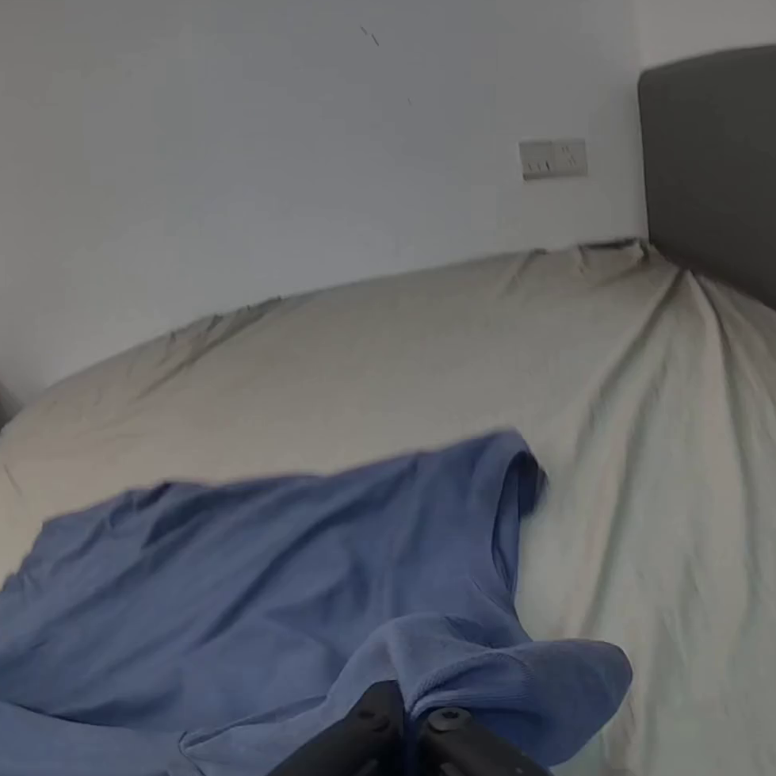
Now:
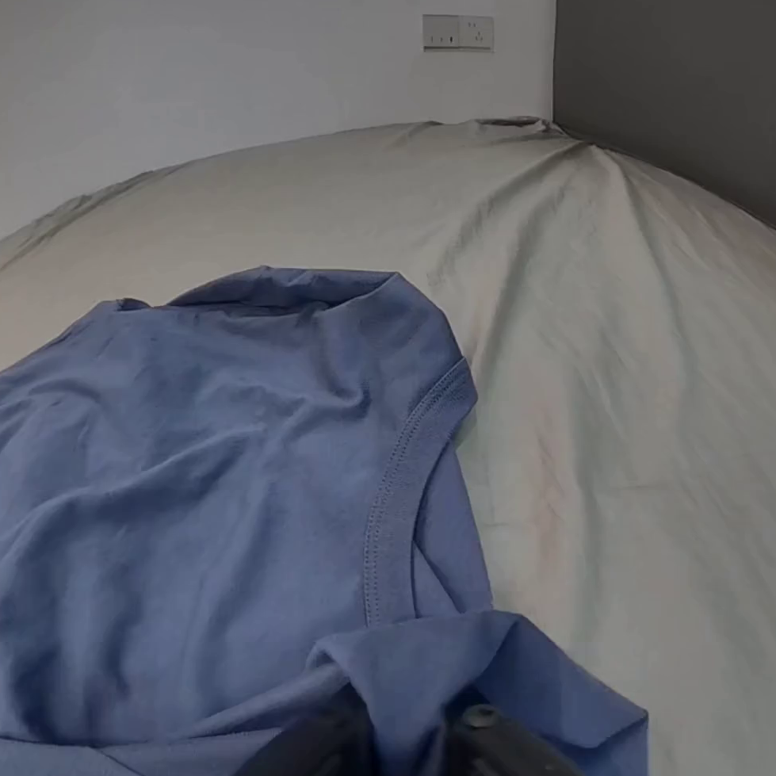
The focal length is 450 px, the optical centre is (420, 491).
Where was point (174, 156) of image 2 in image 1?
[300, 284]
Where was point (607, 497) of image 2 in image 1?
[666, 719]
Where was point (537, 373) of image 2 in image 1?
[631, 610]
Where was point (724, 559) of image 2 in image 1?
[740, 763]
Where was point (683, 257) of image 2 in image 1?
[768, 443]
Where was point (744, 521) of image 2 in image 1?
[764, 732]
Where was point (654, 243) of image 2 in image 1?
[743, 430]
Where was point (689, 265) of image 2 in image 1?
[772, 454]
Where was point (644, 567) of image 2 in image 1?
[681, 771]
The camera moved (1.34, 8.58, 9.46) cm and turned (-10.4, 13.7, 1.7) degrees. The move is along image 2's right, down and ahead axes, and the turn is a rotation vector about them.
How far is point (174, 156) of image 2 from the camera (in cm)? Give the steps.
In image 1: (300, 284)
Lens distortion: too large to triangulate
Depth by eye ≈ 78.8 cm
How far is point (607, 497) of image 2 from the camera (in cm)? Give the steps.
In image 1: (666, 719)
Lens distortion: too large to triangulate
Depth by eye ≈ 17.7 cm
